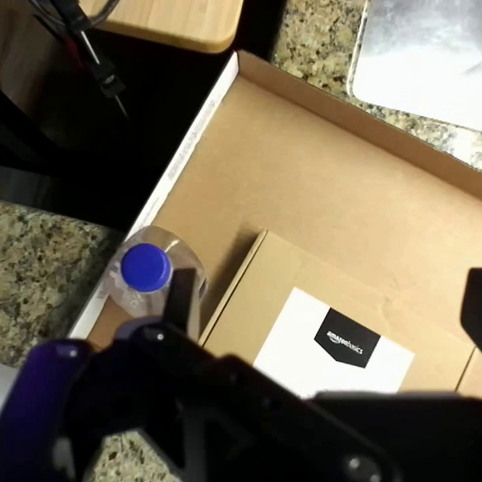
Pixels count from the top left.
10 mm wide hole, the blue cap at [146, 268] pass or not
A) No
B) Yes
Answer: A)
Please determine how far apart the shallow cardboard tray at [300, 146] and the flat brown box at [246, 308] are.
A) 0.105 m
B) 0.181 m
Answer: B)
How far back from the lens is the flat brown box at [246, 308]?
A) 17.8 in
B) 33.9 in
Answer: A)
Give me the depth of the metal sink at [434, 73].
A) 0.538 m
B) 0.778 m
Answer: A)
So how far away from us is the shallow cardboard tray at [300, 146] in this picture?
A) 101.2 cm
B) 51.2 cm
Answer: B)
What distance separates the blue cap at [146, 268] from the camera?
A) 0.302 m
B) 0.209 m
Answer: A)
